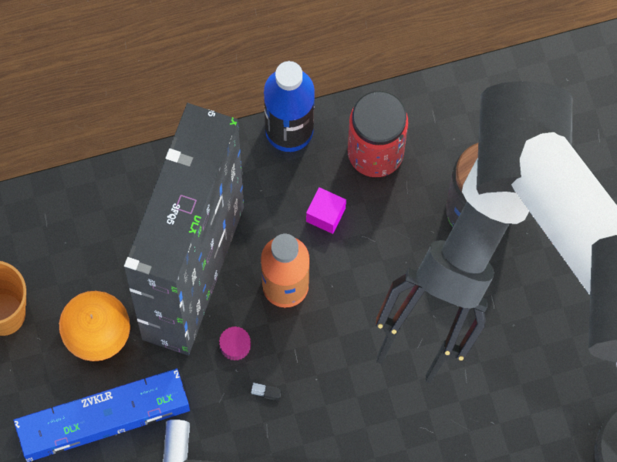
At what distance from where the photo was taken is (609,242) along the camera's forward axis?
6.852ft

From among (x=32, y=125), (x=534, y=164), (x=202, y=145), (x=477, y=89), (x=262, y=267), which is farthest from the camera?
(x=32, y=125)

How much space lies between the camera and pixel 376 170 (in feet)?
9.128

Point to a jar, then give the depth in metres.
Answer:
[377,134], 2.694 metres

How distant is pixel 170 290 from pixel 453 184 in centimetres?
38.2

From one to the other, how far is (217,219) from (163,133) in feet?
3.106

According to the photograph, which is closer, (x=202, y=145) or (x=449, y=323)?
(x=202, y=145)

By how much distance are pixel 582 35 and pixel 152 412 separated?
0.697m

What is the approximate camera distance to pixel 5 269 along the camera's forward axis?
2691mm

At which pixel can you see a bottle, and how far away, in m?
[284, 271], 2.647 m

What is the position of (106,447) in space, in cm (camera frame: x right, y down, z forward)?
(-23.2, 24.8, 271.5)

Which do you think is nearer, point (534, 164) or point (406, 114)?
point (534, 164)

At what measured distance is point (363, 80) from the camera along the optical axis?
3.558m

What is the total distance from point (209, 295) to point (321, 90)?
2.827ft

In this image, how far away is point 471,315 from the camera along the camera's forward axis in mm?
2764

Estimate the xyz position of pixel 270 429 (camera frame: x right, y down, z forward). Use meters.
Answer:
(-0.044, 0.228, 2.723)

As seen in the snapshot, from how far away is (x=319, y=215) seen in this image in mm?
2762

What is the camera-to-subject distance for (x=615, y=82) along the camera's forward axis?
2850 millimetres

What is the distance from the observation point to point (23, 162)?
11.539ft
